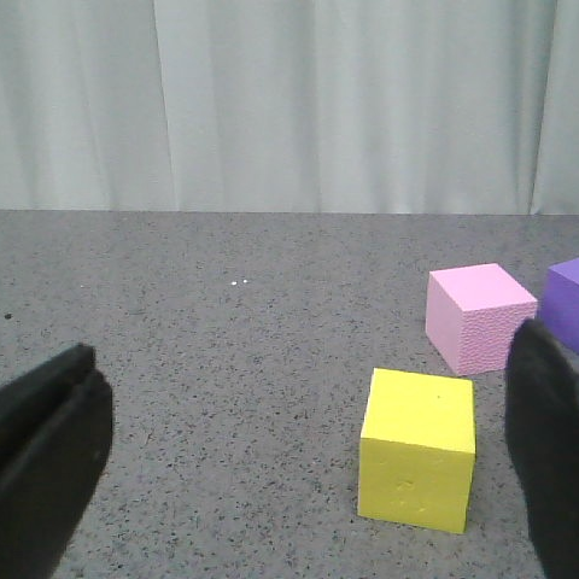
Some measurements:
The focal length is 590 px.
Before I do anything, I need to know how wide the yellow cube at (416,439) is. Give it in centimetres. 5.9
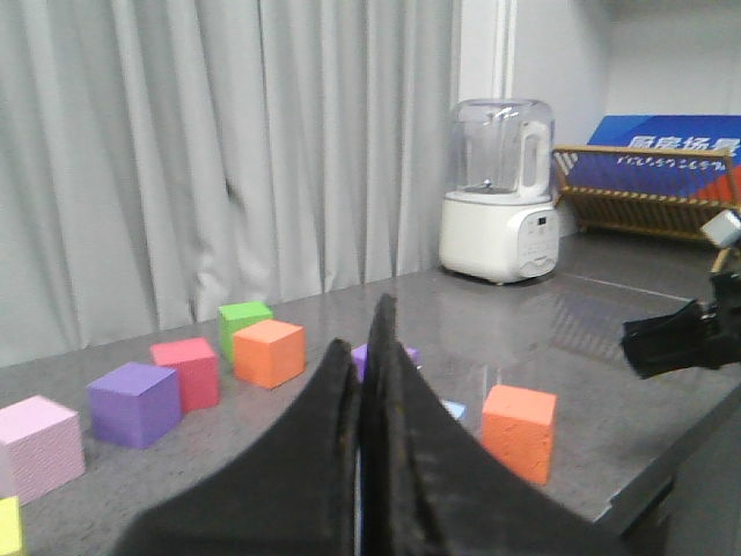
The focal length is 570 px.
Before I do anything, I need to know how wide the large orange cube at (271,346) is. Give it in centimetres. 8.7
